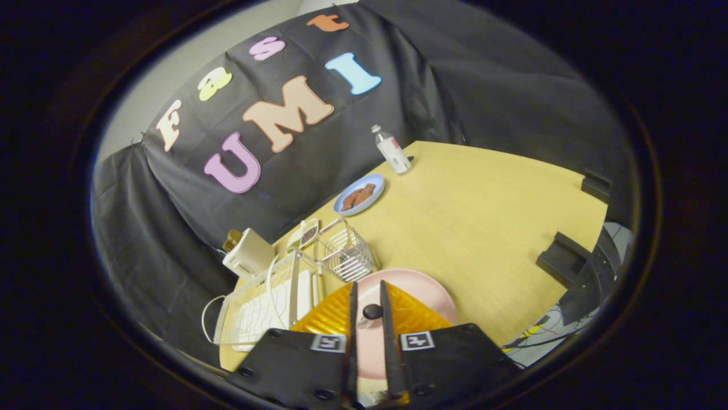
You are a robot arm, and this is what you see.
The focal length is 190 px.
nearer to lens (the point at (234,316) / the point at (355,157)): the point at (234,316)
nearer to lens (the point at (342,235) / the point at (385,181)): the point at (342,235)
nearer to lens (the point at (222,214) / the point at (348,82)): the point at (348,82)
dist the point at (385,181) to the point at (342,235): 26.1 centimetres
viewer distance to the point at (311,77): 62.4 centimetres
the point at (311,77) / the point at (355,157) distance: 52.5 centimetres
